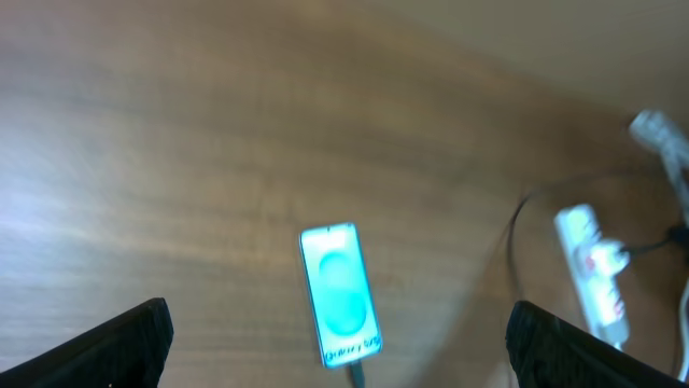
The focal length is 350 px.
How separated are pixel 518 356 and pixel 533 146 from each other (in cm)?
57.2

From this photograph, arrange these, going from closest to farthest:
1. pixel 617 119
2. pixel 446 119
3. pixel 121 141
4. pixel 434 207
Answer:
1. pixel 121 141
2. pixel 434 207
3. pixel 446 119
4. pixel 617 119

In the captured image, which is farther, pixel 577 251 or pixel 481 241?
pixel 577 251

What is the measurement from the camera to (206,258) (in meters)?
0.350

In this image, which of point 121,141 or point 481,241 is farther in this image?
point 481,241

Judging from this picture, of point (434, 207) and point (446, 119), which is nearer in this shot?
point (434, 207)

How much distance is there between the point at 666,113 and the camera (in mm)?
704

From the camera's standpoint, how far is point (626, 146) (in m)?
0.683

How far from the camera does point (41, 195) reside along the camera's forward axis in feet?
1.027

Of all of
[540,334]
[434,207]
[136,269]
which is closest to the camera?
[540,334]

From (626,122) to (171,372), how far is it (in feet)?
2.903

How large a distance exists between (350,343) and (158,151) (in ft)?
0.939

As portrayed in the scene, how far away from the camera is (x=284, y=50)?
0.448m

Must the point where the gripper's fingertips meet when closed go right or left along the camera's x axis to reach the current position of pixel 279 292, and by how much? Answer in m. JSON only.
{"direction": "left", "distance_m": 0.068}

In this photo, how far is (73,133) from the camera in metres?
0.335

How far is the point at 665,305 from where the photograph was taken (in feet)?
1.969

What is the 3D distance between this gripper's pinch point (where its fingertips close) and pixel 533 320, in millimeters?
48

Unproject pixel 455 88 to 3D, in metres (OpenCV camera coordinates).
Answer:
(0.174, -0.166, 0.546)

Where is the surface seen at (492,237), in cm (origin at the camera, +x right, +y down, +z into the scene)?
(20.9, 6.1, 49.5)

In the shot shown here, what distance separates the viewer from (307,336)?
367 mm

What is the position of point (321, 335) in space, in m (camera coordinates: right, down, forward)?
(-0.025, 0.149, 0.369)

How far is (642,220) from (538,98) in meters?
0.301

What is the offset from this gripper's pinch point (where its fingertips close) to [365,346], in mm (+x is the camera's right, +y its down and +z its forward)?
(23, 132, 286)

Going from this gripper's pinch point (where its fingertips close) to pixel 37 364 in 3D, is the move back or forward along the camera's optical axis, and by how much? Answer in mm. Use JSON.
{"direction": "back", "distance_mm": 36}

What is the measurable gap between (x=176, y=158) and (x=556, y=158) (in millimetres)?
585

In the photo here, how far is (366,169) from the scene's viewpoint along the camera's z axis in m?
0.447

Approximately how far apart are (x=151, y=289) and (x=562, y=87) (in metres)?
0.733
